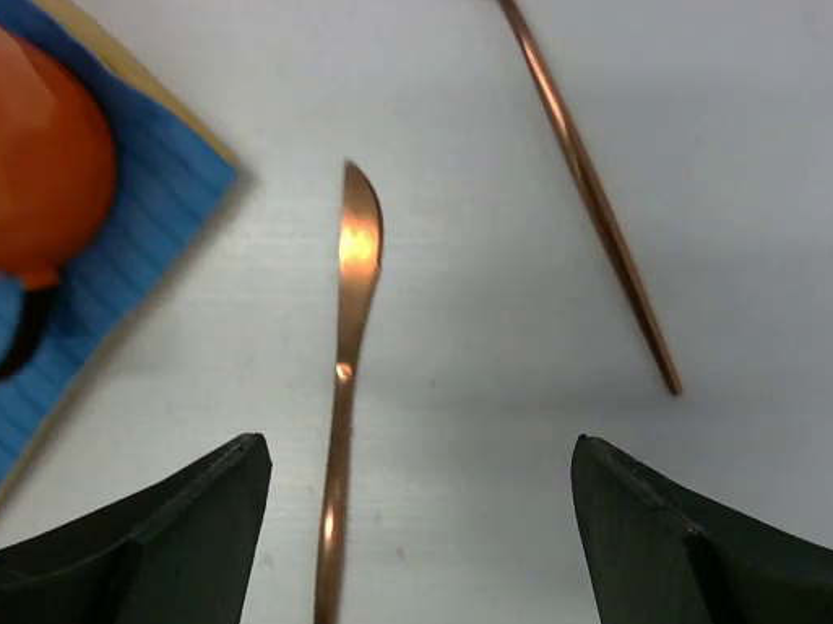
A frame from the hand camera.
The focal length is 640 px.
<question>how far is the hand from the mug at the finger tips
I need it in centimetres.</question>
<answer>13.5</answer>
